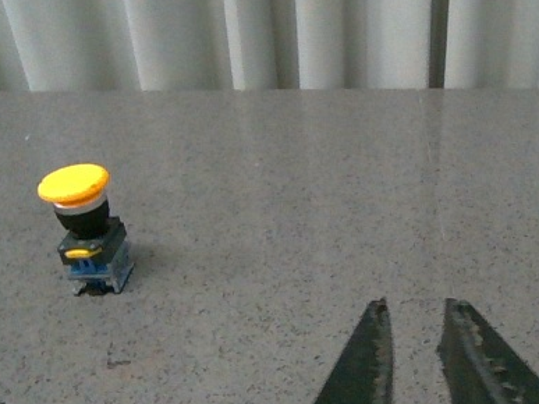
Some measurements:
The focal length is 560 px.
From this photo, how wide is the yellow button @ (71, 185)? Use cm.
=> roughly 3.8 cm
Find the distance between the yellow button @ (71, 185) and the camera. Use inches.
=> About 12.4 in from the camera.
